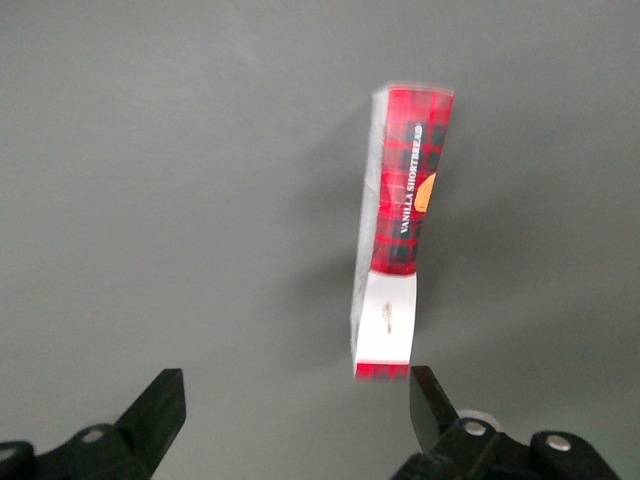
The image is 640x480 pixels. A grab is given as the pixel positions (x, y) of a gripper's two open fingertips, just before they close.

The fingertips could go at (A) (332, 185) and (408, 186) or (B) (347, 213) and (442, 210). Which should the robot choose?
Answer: B

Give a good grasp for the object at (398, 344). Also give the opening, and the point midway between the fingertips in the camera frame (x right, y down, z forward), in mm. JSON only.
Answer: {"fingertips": [[353, 238], [425, 243]], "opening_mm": 53, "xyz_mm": [49, -3, 286]}

